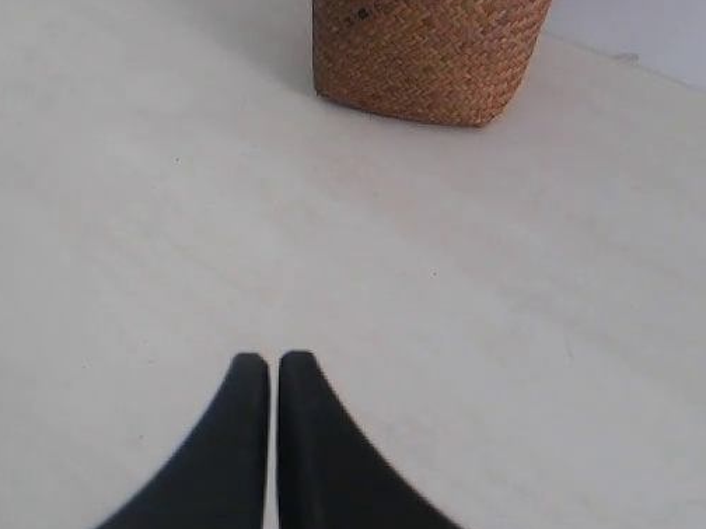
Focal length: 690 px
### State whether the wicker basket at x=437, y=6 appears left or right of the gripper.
right

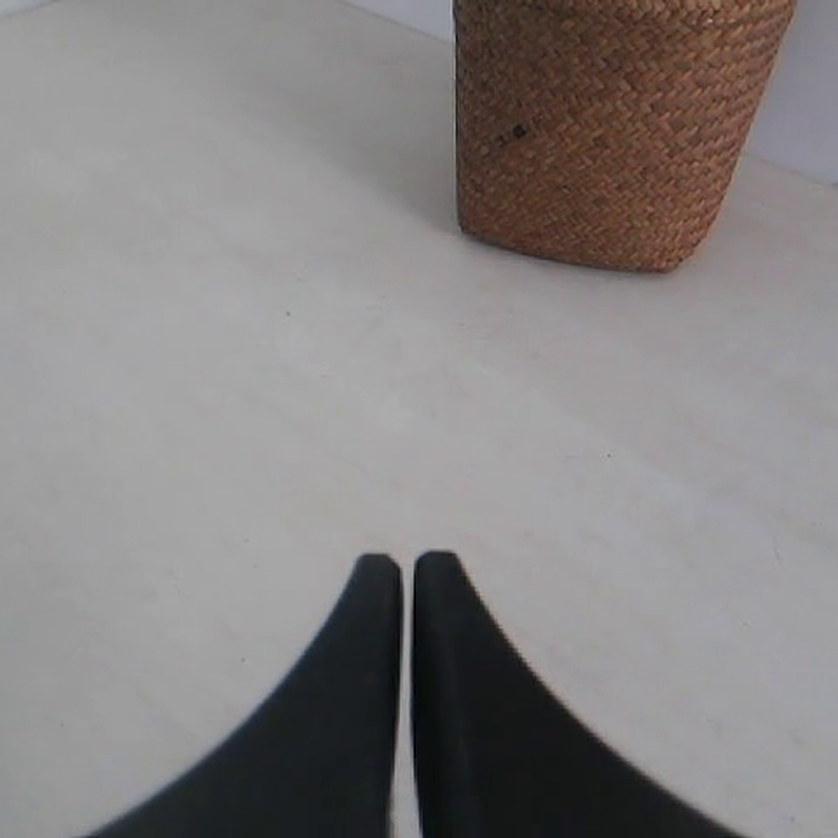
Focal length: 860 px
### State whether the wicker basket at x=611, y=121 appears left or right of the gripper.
right

